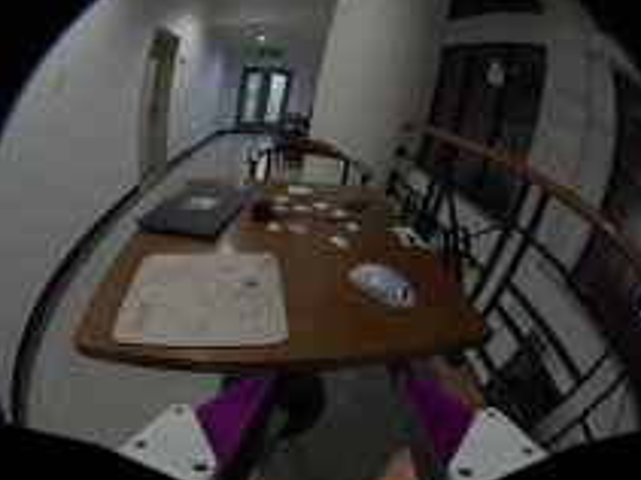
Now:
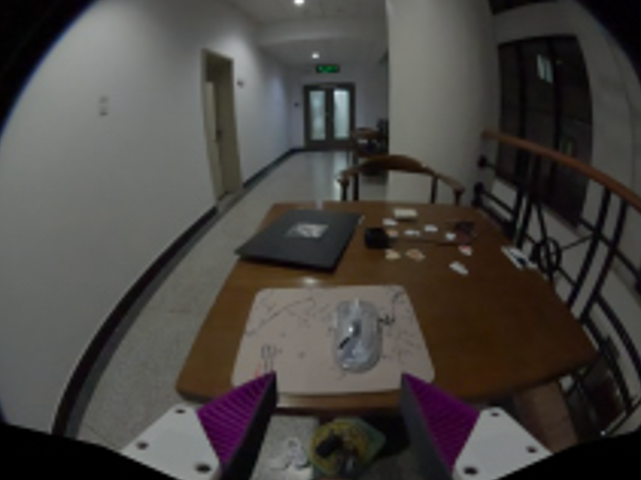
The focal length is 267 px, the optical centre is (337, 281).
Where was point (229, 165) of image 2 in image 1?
[157, 143]
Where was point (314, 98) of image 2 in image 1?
[251, 81]
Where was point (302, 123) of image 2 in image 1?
[235, 104]
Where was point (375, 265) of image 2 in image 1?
[254, 236]
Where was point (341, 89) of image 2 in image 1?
[280, 74]
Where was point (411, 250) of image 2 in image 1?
[294, 223]
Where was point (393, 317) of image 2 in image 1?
[258, 281]
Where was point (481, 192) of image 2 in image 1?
[395, 180]
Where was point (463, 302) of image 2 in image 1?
[334, 271]
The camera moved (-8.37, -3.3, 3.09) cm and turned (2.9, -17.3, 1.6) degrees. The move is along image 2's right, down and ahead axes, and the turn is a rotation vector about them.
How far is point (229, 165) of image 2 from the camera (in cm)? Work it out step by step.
Same point in image 1: (157, 143)
Lens distortion: too large to triangulate
Depth by eye ≈ 341.4 cm
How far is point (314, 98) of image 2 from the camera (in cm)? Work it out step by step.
Same point in image 1: (251, 81)
Lens distortion: too large to triangulate
Depth by eye ≈ 577.8 cm
